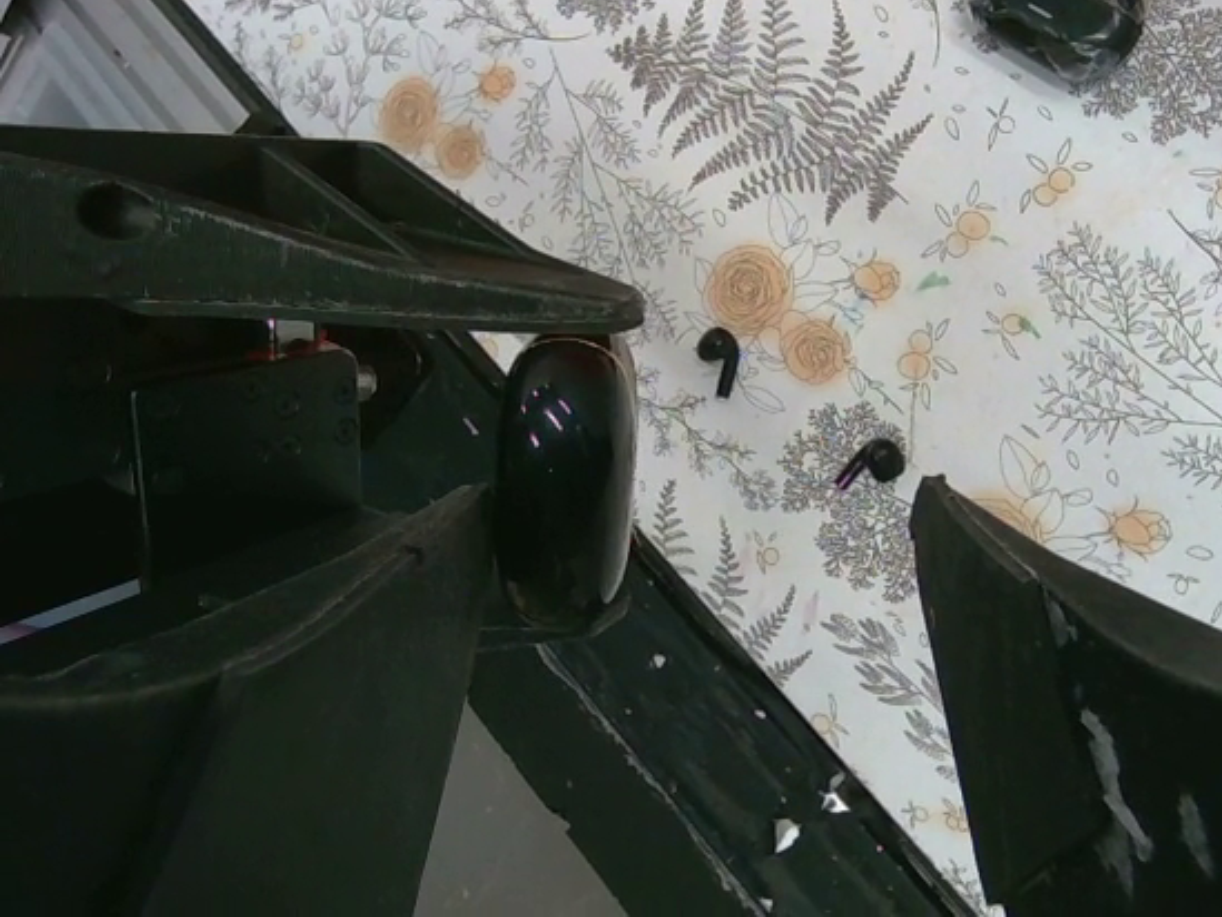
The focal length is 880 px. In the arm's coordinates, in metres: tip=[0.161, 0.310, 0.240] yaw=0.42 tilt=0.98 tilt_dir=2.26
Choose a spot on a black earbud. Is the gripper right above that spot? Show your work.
Black earbud: pixel (878, 459)
Spot straight below the gripper: (922, 469)
Error right in the picture ~ -0.016 m
Error up in the picture ~ 0.004 m
Picture right, in the arm's axes = (cos(yaw), sin(yaw)) = (cos(0.42), sin(0.42)) = (0.913, 0.408)
Picture up, in the arm's axes = (-sin(yaw), cos(yaw)) = (-0.408, 0.913)
Move = error right * picture right + error up * picture up = -0.016 * (0.913, 0.408) + 0.004 * (-0.408, 0.913) = (-0.016, -0.003) m
New position = tip + move = (0.161, 0.310) + (-0.016, -0.003) = (0.145, 0.307) m
Length of the move = sqrt((-0.016)**2 + (-0.003)**2) = 0.016 m
Lined up (within 0.02 m)? 0.016 < 0.02, so yes
